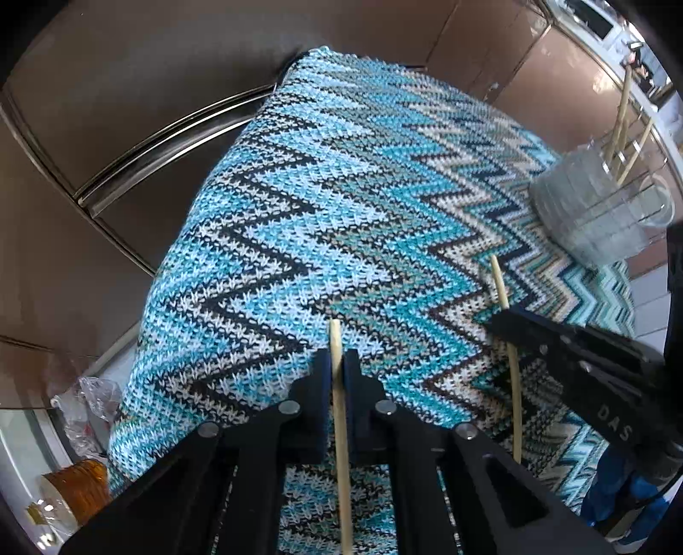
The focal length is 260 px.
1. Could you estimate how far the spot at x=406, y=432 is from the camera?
6.6 cm
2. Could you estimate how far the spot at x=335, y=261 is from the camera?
14.0 cm
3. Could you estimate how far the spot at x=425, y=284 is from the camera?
14.7 cm
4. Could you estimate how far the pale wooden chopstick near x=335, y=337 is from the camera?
12.7 cm
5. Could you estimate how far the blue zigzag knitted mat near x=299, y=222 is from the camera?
14.3 cm
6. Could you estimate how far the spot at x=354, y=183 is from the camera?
15.8 cm
